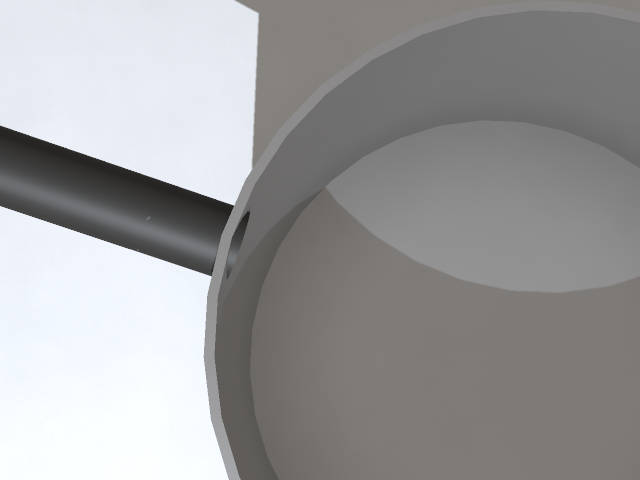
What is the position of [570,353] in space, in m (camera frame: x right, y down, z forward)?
(0.095, 0.043, 0.421)

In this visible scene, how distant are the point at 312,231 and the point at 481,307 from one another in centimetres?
7.1

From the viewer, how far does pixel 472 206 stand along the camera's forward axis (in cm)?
43.0

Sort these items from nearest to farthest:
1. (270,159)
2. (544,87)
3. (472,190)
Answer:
(270,159) → (544,87) → (472,190)

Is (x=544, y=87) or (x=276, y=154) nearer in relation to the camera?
(x=276, y=154)

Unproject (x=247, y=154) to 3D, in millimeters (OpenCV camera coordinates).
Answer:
(-29, -34, 438)

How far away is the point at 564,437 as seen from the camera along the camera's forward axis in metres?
0.416

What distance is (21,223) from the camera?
1.422ft

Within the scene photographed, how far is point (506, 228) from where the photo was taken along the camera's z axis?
0.429m

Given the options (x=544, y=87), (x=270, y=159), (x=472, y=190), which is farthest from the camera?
(x=472, y=190)

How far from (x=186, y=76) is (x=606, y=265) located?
0.591ft

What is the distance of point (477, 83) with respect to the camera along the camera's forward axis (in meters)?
0.389

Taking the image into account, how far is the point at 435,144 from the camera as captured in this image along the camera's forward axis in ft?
1.424

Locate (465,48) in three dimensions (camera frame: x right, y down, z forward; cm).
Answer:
(4.6, -6.0, 35.1)

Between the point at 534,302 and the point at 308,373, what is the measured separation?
9.0 centimetres

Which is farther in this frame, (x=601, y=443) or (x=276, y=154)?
(x=601, y=443)

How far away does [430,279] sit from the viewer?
1.397 feet

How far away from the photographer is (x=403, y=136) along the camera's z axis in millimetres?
434

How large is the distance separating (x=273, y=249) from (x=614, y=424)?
0.144m

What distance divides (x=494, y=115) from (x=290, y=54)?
0.085m

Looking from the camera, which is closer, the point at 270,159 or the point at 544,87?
the point at 270,159

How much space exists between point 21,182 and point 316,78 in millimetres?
164

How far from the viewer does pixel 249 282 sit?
1.253 ft
